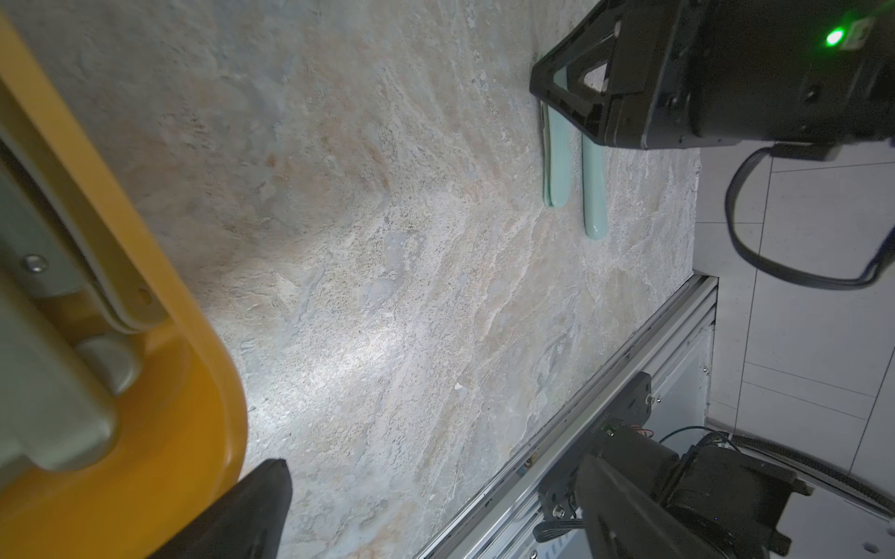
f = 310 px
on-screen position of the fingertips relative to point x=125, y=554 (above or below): above
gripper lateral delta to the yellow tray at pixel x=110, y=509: left by 11.1 centimetres
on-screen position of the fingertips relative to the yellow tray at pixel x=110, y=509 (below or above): above
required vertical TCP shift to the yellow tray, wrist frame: down by 2.1 centimetres
